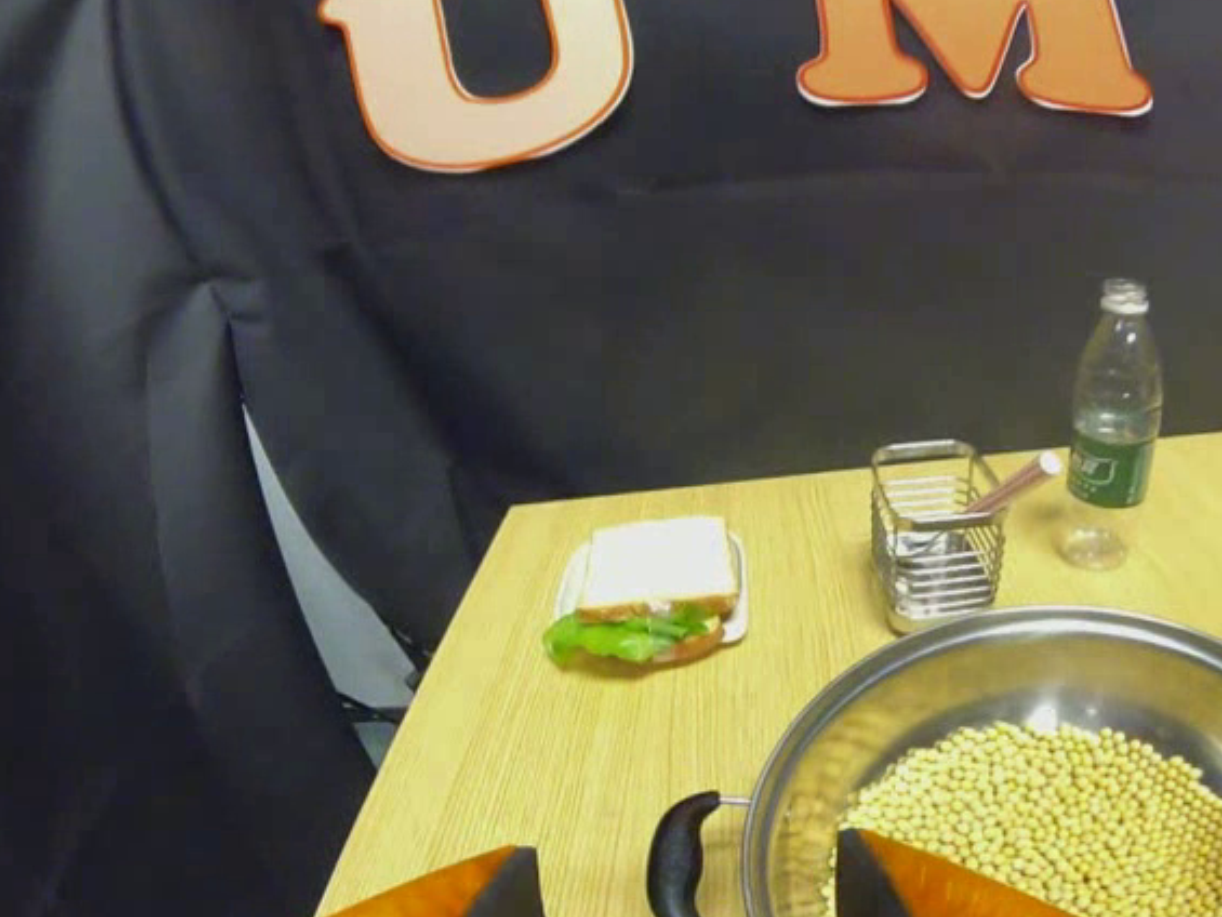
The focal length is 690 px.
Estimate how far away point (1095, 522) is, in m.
0.430
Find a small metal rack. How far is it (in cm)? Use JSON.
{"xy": [935, 541], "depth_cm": 41.8}
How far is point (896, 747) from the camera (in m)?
0.333
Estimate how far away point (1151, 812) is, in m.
0.255
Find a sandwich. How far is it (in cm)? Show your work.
Position in the image: (656, 602)
Edges: (580, 591), (738, 591)
Apparent span = 738 - 580 = 158 px
Physical span ≈ 10.3 cm
Depth = focal length * physical span / apparent span = 690 * 10.3 / 158 = 45.0 cm
